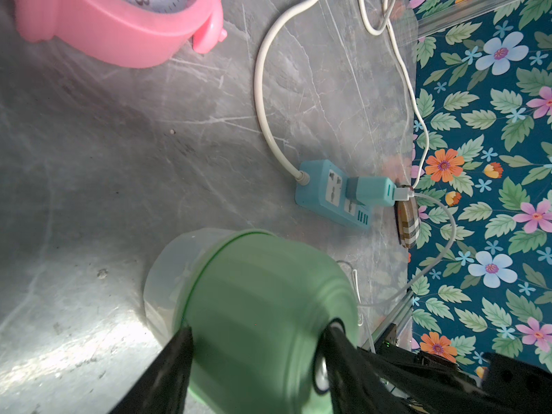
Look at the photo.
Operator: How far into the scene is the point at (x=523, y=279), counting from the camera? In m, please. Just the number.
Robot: 0.60
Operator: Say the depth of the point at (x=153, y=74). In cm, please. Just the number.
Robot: 14
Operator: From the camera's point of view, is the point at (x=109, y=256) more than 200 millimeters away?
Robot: no
